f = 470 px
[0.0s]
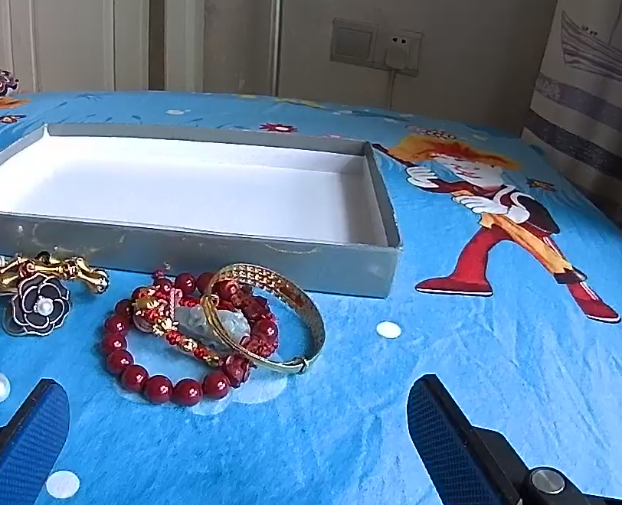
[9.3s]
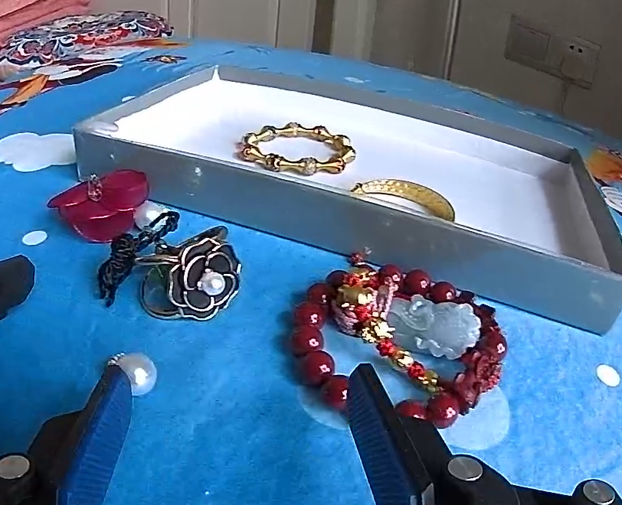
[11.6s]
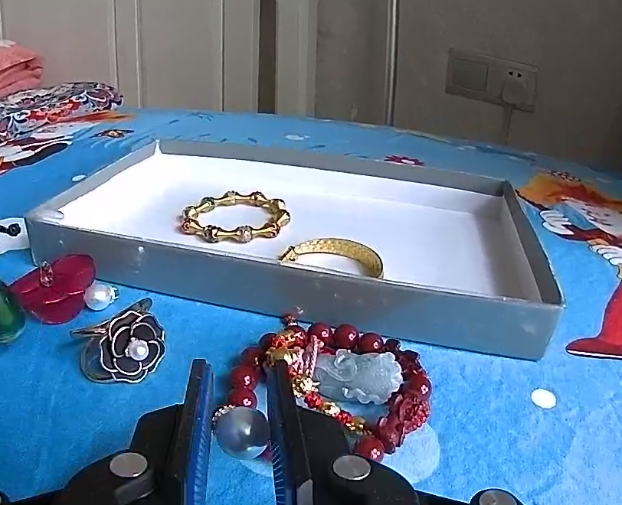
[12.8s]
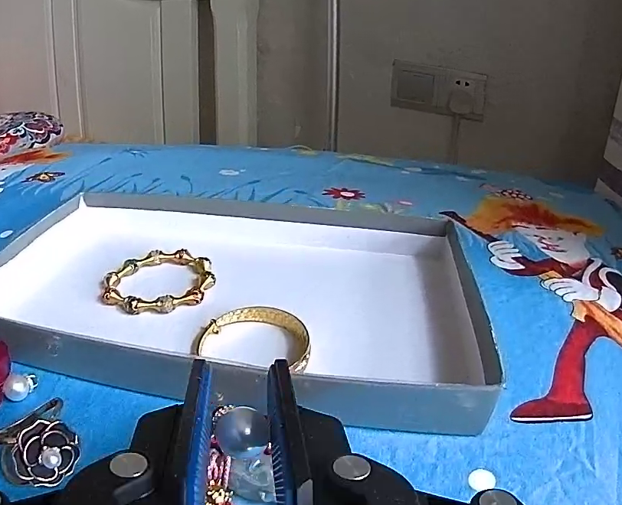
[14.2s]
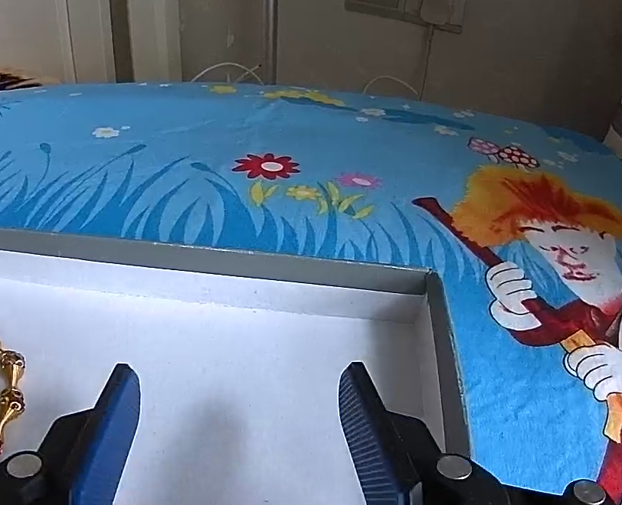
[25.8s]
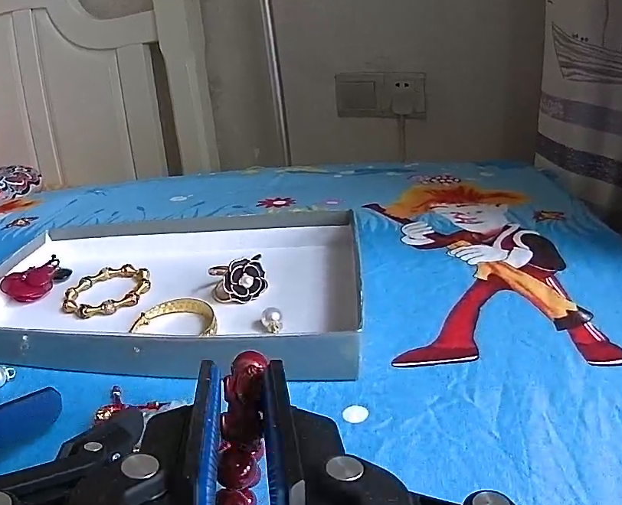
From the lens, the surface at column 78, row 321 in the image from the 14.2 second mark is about 185 millimetres away.
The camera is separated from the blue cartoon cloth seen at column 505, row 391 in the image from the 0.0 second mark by 211 millimetres.
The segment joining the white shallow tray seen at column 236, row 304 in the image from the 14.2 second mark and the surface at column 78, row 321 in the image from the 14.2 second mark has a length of 70 millimetres.
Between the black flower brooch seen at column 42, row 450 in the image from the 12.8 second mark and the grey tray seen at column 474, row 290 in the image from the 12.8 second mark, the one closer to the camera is the black flower brooch.
